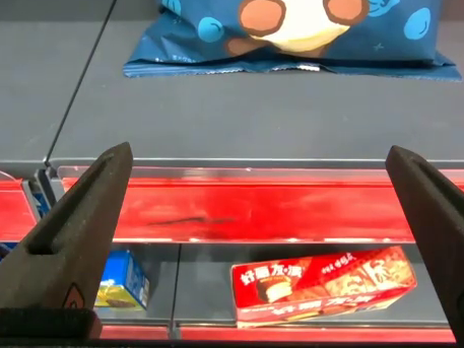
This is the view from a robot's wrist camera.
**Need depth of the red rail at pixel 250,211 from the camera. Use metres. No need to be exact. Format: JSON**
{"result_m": 0.18}

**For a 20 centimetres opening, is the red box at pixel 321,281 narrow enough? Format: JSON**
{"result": true}

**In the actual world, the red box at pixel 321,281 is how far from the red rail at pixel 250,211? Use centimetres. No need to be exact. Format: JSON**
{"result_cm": 30}

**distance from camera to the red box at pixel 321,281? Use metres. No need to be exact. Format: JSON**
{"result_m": 0.43}

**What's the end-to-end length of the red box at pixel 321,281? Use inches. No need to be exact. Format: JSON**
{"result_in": 9}

